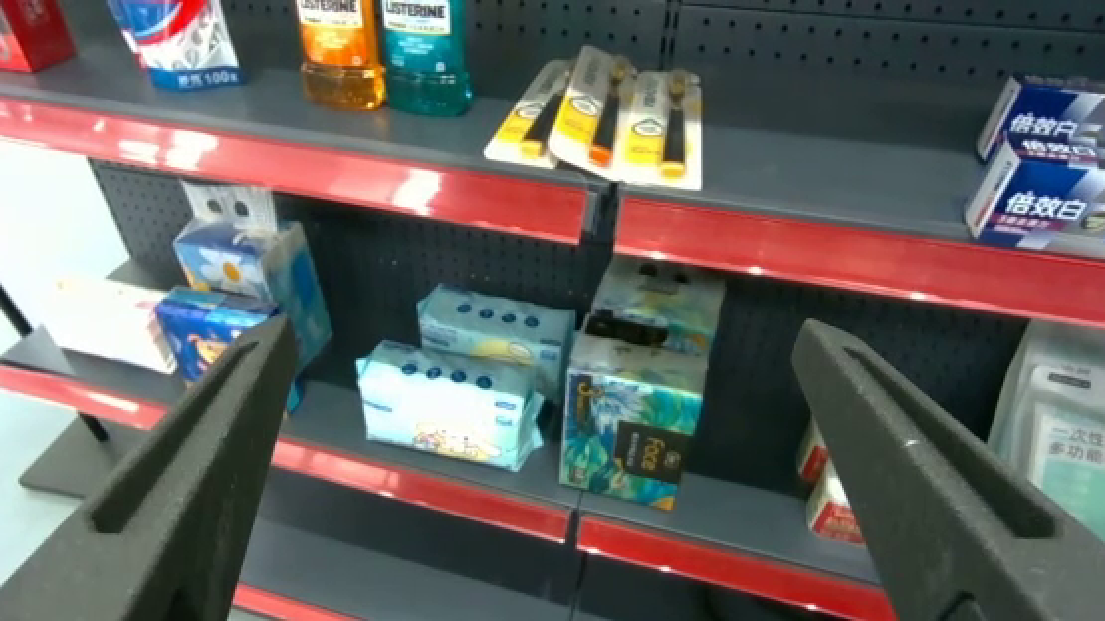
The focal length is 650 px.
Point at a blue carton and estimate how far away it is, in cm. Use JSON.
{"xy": [204, 317], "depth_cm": 74.9}
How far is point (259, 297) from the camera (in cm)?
80.3
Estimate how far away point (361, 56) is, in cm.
54.2
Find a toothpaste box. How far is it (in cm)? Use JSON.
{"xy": [1056, 196], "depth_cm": 39.2}
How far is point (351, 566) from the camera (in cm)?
107.5
